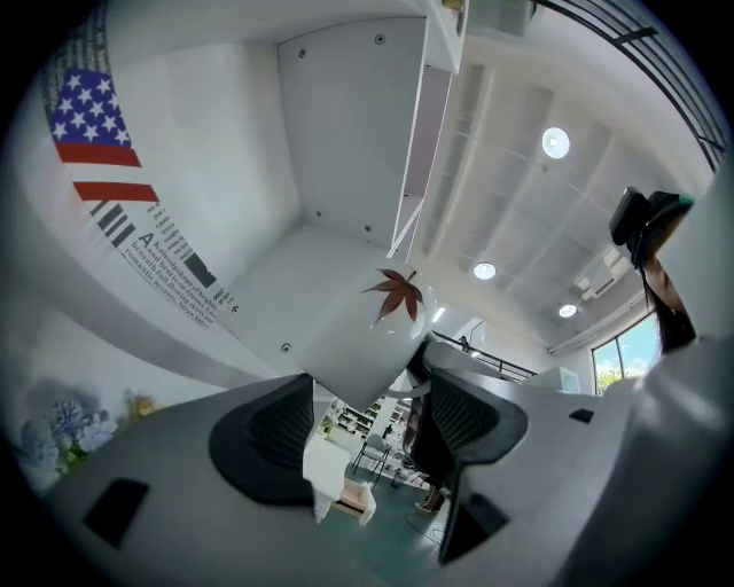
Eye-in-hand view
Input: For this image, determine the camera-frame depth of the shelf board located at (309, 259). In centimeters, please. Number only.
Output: 34.7
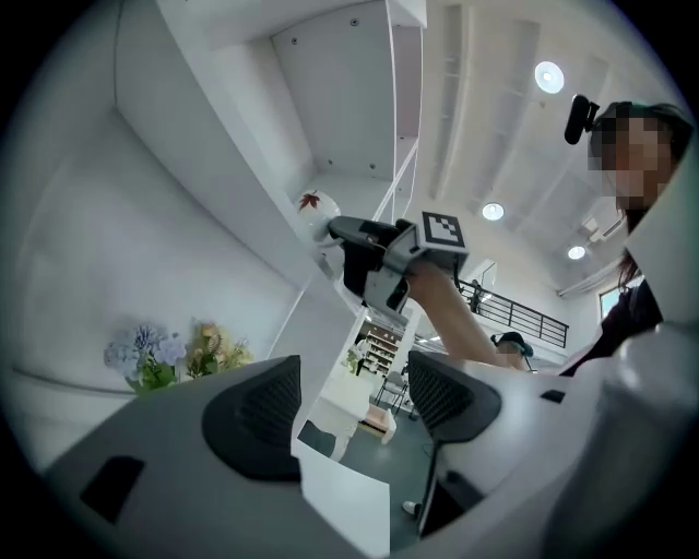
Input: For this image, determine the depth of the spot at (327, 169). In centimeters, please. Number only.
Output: 45.1
